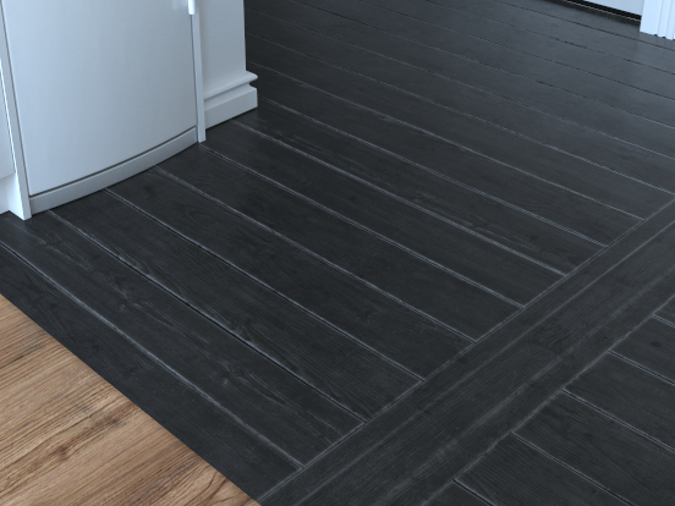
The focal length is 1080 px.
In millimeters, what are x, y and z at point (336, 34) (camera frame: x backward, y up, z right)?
(-3816, 780, 0)

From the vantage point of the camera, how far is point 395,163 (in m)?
3.03

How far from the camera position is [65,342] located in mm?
2334

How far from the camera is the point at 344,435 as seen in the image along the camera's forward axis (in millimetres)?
2124

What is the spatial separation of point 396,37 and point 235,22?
85 cm

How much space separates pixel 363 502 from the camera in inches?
77.8

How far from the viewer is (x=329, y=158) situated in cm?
305

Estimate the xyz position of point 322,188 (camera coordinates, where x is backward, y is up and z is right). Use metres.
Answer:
(-2.90, 0.17, -0.04)

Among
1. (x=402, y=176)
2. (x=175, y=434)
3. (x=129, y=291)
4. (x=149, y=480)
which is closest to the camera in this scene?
(x=149, y=480)

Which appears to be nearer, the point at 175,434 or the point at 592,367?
the point at 175,434

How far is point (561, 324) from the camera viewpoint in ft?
7.94

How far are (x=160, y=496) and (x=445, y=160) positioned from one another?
7.00 ft

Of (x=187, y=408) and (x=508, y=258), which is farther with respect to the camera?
(x=508, y=258)

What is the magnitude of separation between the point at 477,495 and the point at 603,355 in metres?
0.50

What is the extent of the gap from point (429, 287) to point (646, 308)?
47cm

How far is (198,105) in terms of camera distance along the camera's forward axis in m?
3.05

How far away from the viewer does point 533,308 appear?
2.47m

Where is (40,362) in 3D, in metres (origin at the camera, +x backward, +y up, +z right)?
(-1.17, -0.12, -0.32)

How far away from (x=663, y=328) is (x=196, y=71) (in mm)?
1400

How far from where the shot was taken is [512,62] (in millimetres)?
3608

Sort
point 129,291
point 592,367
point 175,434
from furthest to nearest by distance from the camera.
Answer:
point 129,291, point 592,367, point 175,434

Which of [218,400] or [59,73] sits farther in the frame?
[59,73]

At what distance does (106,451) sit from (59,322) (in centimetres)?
139
